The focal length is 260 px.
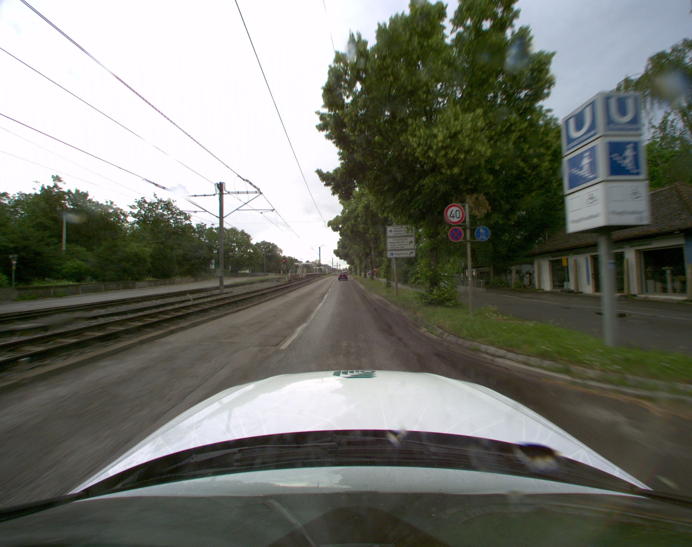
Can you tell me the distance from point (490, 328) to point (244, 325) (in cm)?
661

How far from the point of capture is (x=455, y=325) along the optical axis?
20.0ft

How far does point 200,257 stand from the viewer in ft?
169

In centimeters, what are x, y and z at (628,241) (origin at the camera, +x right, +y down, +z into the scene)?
(1500, -161, 1400)

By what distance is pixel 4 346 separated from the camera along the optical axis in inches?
208

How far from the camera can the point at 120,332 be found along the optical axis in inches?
285

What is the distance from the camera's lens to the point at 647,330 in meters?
6.08

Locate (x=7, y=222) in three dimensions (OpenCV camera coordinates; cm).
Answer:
(-1988, -280, 1498)

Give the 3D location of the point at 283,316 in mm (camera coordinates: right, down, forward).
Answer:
(-2547, 1641, 9738)

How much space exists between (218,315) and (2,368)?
5.04m

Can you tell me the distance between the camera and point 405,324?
802 cm

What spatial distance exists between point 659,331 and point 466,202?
17.1ft

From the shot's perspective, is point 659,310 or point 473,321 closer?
point 473,321

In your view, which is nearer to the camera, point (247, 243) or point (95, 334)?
point (95, 334)

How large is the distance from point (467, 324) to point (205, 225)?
254 feet

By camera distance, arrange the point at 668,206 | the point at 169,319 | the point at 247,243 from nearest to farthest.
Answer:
the point at 169,319
the point at 668,206
the point at 247,243

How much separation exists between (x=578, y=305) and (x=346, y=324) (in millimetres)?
9999

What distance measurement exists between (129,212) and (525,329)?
207ft

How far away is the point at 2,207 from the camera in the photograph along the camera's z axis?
632 inches

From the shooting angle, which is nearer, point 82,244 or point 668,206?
point 668,206

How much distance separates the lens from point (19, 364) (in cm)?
430

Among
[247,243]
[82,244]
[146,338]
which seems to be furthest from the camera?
[247,243]

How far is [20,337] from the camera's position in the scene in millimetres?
6558
